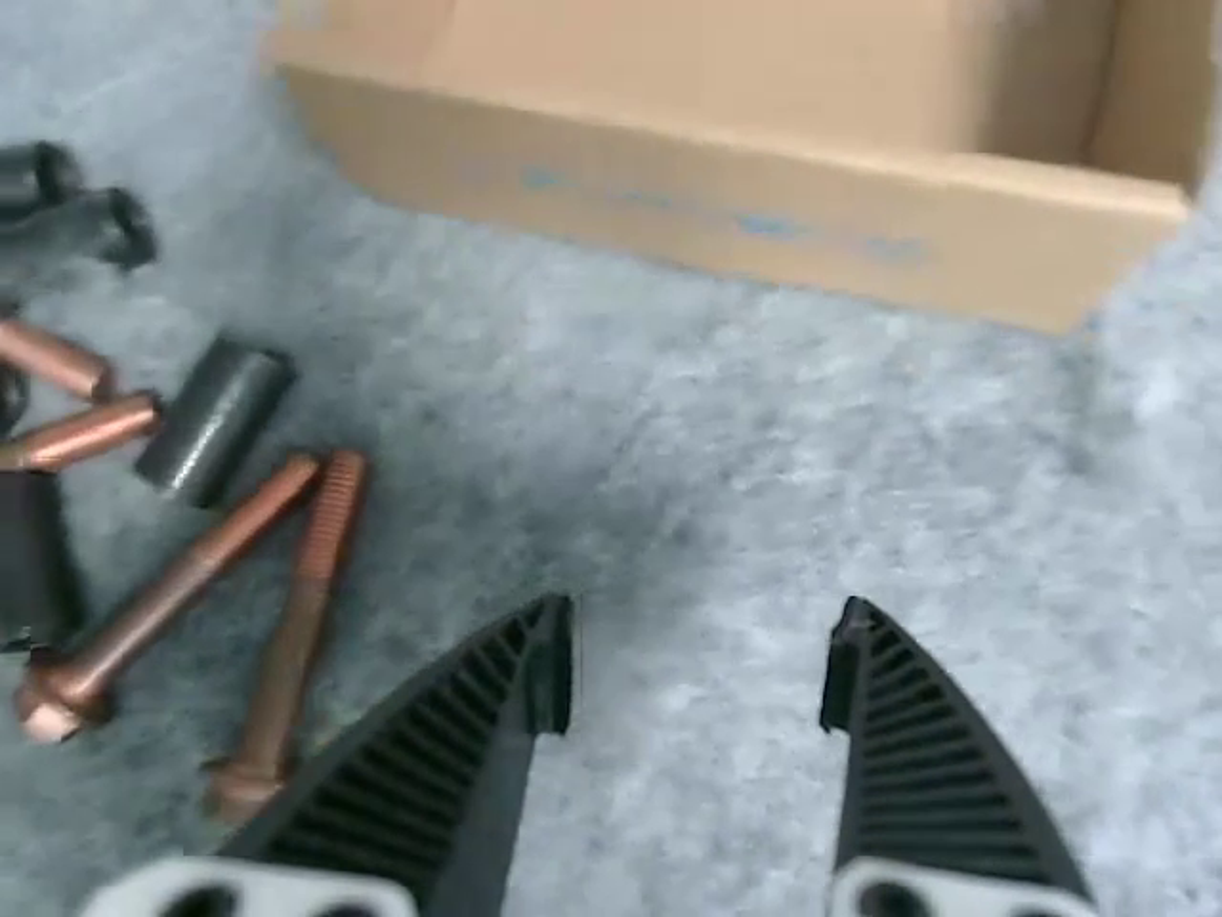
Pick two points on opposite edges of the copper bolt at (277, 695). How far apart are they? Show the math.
Actual size ≈ 7.4 cm
Opposite edges: (228, 822), (366, 466)
Size in pixels = √((366 − 228)² + (822 − 466)²) = 382 px
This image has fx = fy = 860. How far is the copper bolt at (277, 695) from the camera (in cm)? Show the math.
Distance from the camera = focal length × actual size / size in pixels = 860 × 7.4 / 382 = 16.7 cm
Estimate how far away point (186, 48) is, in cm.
20.9
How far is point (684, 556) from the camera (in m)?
0.173
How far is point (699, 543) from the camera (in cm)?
17.3
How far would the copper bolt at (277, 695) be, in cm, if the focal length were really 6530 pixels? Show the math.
Distance from the camera = focal length × actual size / size in pixels = 6530 × 7.4 / 382 = 126.5 cm
